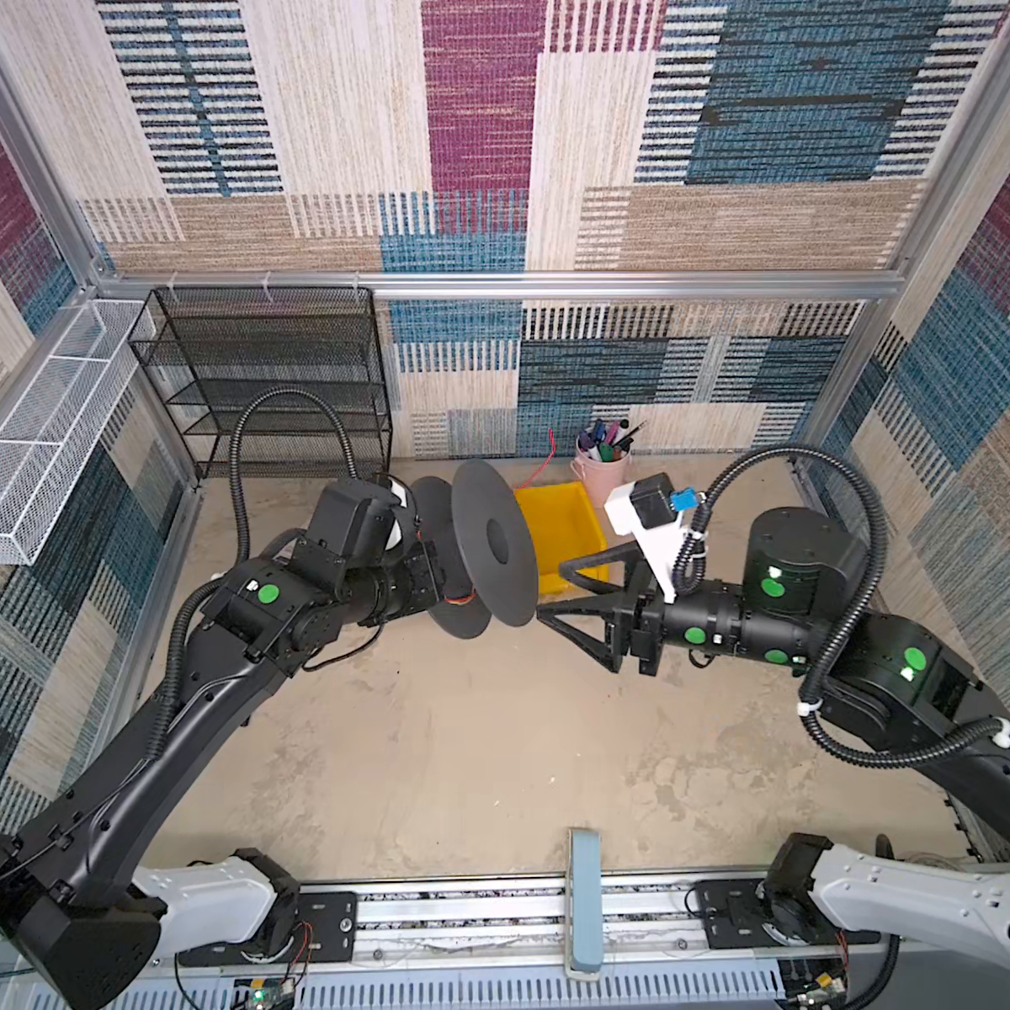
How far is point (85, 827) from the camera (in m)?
0.39
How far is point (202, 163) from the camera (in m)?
0.84
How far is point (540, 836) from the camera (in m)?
0.81
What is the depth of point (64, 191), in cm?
86.2
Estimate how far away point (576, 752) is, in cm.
87.6
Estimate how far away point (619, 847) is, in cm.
80.4
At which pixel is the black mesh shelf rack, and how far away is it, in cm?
(267, 374), 112.2 cm
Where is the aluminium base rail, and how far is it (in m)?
(491, 943), 0.736 m
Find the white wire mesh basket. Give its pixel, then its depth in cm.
(5, 508), 71.5 cm
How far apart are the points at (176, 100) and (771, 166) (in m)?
0.78
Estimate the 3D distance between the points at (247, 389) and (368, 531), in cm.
73.7
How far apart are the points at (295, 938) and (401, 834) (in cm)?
15.9
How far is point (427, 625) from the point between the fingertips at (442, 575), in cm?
6.2
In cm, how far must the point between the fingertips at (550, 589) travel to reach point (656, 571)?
10.5
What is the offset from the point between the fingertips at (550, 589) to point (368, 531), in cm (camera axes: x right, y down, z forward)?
-15.3, -5.1, -3.8
